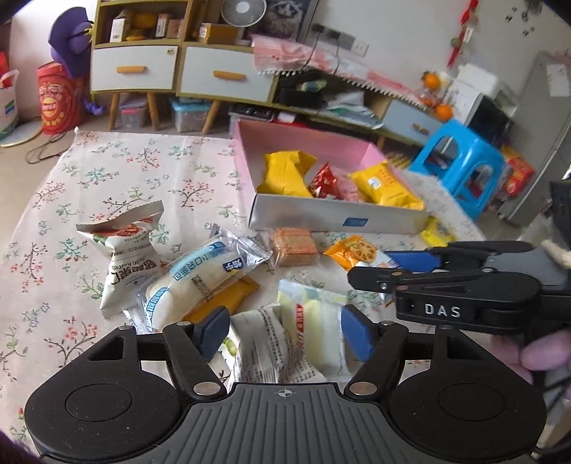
**After rotating the picture a whole turn, is the wafer on the right or left of the pecan packet at (121, 250)?**
Right.

**Which arrow key, left or right, moves a cursor on this image from the pecan packet at (121, 250) toward the wafer?**
Right.

